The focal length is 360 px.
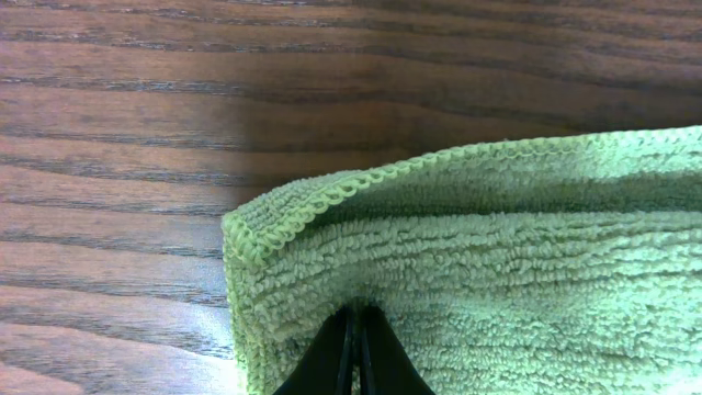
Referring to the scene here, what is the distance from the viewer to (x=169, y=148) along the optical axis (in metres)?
0.087

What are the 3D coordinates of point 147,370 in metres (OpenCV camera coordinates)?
(-0.058, 0.049, 0.100)

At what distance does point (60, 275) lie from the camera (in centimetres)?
9.4

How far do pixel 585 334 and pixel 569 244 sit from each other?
2.6cm

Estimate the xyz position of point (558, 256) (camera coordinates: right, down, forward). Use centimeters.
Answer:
(4.9, 1.4, 8.4)

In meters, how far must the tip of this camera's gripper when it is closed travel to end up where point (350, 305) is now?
0.012

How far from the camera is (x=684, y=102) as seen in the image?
85mm

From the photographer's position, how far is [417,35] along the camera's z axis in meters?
0.082

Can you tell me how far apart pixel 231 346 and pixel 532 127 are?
96 mm

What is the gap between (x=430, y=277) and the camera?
85mm

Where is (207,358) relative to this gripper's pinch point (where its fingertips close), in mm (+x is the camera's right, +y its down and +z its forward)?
(-40, 11, 4)

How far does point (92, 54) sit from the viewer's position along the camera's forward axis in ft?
0.269

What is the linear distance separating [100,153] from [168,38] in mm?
33

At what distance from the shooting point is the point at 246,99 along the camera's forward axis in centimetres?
8.4

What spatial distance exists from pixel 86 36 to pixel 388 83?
71 mm

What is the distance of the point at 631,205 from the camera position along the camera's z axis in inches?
3.35

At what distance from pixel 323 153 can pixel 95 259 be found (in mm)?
66

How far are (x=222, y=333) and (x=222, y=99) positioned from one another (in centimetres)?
6.2

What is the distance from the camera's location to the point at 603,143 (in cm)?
7.9

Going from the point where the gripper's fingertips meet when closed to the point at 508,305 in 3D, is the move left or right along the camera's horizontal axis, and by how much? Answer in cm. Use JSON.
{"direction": "right", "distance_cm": 3.9}

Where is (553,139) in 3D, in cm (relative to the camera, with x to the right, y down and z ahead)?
(4.5, -1.3, 7.9)
